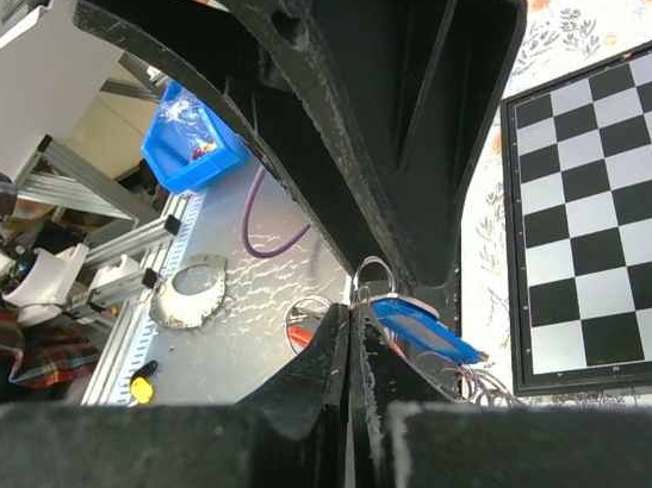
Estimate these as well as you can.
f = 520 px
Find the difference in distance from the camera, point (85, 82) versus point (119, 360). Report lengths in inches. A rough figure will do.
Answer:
Approx. 69in
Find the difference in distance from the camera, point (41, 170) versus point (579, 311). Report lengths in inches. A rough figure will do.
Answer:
Approx. 83in
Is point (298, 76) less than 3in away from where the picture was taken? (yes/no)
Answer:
No
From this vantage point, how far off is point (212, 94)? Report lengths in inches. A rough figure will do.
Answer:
Approx. 6in
